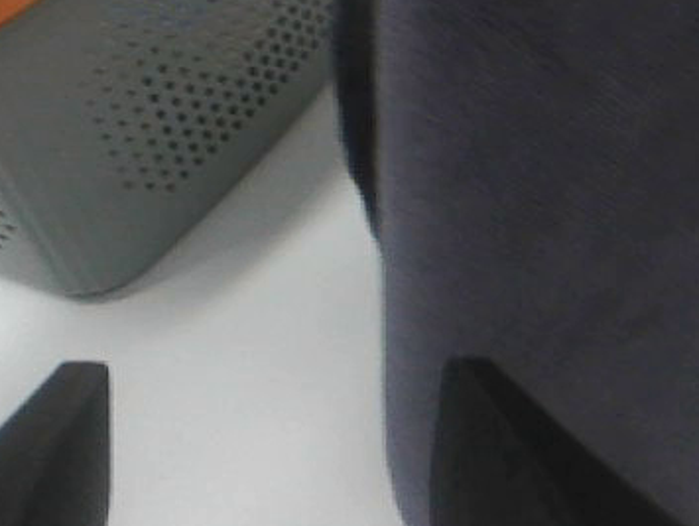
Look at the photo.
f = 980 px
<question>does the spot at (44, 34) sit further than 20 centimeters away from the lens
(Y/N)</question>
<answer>Y</answer>
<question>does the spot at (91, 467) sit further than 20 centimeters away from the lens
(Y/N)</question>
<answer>N</answer>
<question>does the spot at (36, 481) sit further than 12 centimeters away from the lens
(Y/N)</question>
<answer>N</answer>
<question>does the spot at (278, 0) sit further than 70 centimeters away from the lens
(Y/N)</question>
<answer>N</answer>
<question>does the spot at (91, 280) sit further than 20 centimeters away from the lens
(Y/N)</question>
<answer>Y</answer>
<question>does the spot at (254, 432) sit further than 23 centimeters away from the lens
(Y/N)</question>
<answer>Y</answer>
